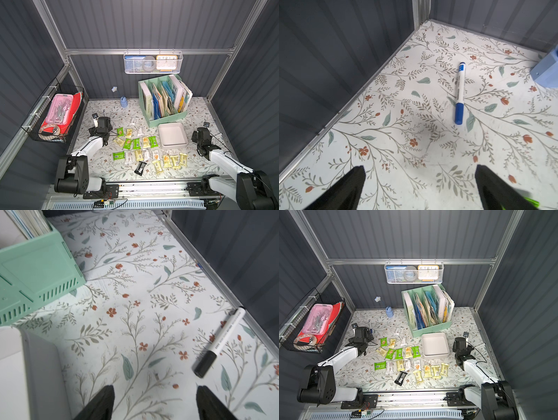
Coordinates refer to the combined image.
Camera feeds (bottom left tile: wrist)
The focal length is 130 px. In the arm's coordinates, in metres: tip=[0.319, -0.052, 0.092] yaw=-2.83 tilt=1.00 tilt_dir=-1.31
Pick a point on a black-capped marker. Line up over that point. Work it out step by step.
Black-capped marker: at (219, 344)
Going straight down, the gripper lands at: (152, 395)
Offset right in the picture ≈ 0.101 m
Offset up in the picture ≈ 0.064 m
Picture right, in the arm's axes = (cos(yaw), sin(yaw)) = (cos(-2.83), sin(-2.83)) = (-0.952, -0.307)
Picture up, in the arm's axes = (-sin(yaw), cos(yaw)) = (0.307, -0.952)
Move = offset right × picture right + offset up × picture up = 0.101 × (-0.952, -0.307) + 0.064 × (0.307, -0.952) = (-0.077, -0.092) m
Target = tip + move = (0.319, -0.052) + (-0.077, -0.092) = (0.242, -0.144) m
Distance to move = √((-0.077)² + (-0.092)²) = 0.120 m
Already lined up (within 0.02 m)? 0.120 ≥ 0.02, so no
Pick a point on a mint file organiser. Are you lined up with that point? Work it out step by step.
Mint file organiser: at (27, 274)
Going straight down, the gripper lands at: (152, 395)
Offset right in the picture ≈ -0.178 m
Offset up in the picture ≈ 0.133 m
Picture right, in the arm's axes = (cos(yaw), sin(yaw)) = (cos(-2.83), sin(-2.83)) = (-0.952, -0.307)
Picture up, in the arm's axes = (-sin(yaw), cos(yaw)) = (0.307, -0.952)
Move = offset right × picture right + offset up × picture up = -0.178 × (-0.952, -0.307) + 0.133 × (0.307, -0.952) = (0.210, -0.072) m
Target = tip + move = (0.319, -0.052) + (0.210, -0.072) = (0.529, -0.124) m
Distance to move = √(0.210² + (-0.072)²) = 0.222 m
Lined up (within 0.02 m)? 0.222 ≥ 0.02, so no
